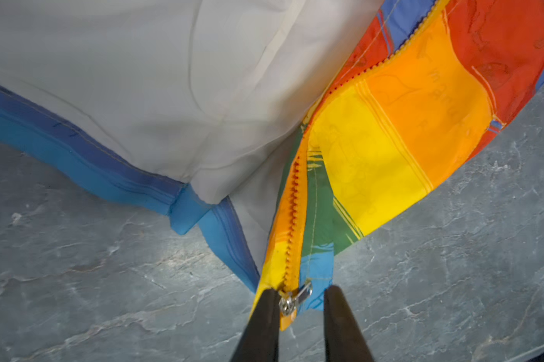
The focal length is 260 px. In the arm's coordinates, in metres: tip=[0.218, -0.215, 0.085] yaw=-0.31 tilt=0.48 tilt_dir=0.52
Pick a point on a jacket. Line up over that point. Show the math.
Jacket: at (402, 120)
Spot straight below the gripper: (254, 229)
Offset right in the image ~ 0.102 m
Offset up in the image ~ 0.063 m
Image right, in the arm's axes = (cos(yaw), sin(yaw)) = (cos(-0.31), sin(-0.31)) = (0.952, -0.305)
Image up, in the arm's axes = (-sin(yaw), cos(yaw)) = (0.305, 0.952)
Move = offset right * image right + offset up * image up = 0.102 * (0.952, -0.305) + 0.063 * (0.305, 0.952) = (0.116, 0.029) m
Goal = tip + move = (0.218, -0.215) + (0.116, 0.029) = (0.334, -0.186) m
Length of the move = sqrt(0.116**2 + 0.029**2) = 0.120 m
Lined up before moving (within 0.02 m)? 0.120 >= 0.02, so no
